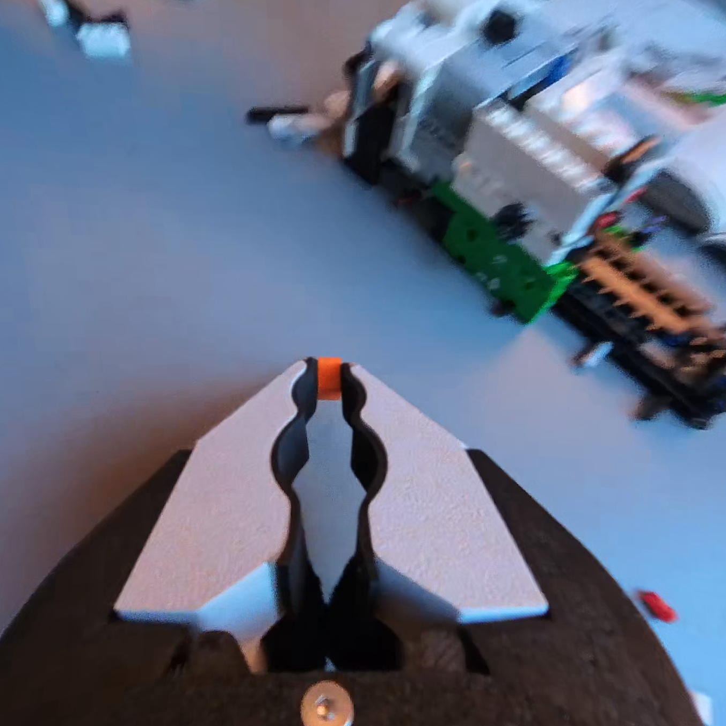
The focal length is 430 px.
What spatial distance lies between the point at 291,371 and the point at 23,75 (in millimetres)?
253

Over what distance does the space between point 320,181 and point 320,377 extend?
0.127 m

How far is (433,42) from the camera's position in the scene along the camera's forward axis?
180mm

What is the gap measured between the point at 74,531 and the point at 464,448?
13.5cm

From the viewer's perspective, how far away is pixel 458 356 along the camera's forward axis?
0.192m

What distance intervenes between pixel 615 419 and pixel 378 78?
172 millimetres

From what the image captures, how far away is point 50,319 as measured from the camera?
174mm

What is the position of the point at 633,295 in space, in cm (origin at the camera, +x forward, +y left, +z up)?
(19.2, -11.1, 2.5)

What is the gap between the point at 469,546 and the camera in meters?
0.071

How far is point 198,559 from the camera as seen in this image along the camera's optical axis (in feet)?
0.217

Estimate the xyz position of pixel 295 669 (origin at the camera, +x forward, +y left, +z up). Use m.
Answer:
(0.127, 0.022, -0.100)

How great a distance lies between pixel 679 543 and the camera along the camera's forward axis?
16.5cm

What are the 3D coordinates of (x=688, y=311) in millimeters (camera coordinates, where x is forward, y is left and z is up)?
(191, -132, 18)

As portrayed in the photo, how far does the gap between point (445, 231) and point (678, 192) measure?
12.3 cm

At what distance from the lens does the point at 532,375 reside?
193 mm

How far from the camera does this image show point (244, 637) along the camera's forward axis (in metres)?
0.064

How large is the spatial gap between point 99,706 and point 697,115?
0.351m

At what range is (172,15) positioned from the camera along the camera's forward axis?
0.280m
